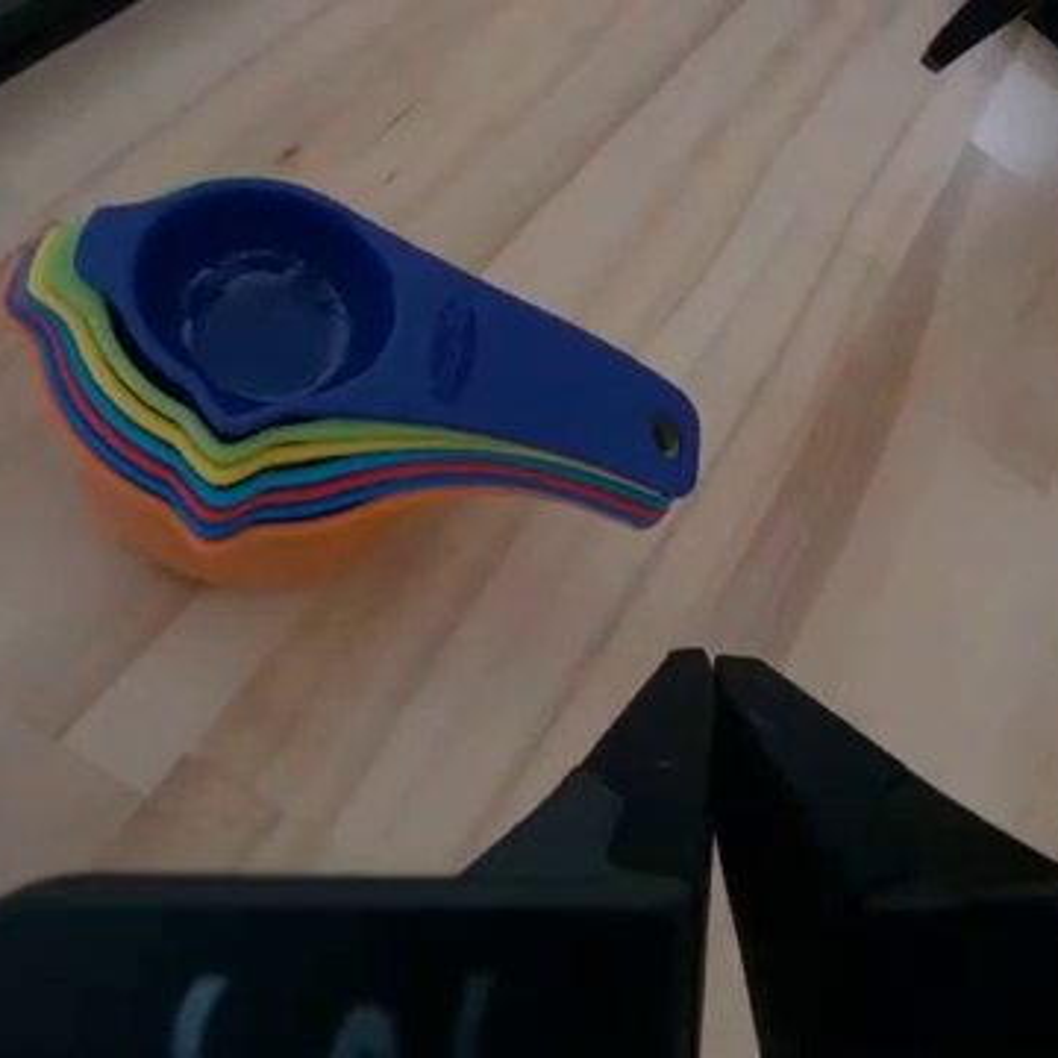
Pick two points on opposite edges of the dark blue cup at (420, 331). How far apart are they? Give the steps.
Physical size: about 11.0 cm
Opposite edges: (96, 290), (632, 358)
Size in the image = sqrt((632 - 96)^2 + (358 - 290)^2) = 540 px
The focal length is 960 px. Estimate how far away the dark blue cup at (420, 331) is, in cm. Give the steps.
Depth = focal length * physical size / size in the image = 960 * 11.0 / 540 = 19.6 cm
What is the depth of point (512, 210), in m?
0.312
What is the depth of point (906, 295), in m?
0.371
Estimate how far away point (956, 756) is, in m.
0.299
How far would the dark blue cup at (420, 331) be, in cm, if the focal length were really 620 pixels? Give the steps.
Depth = focal length * physical size / size in the image = 620 * 11.0 / 540 = 12.6 cm
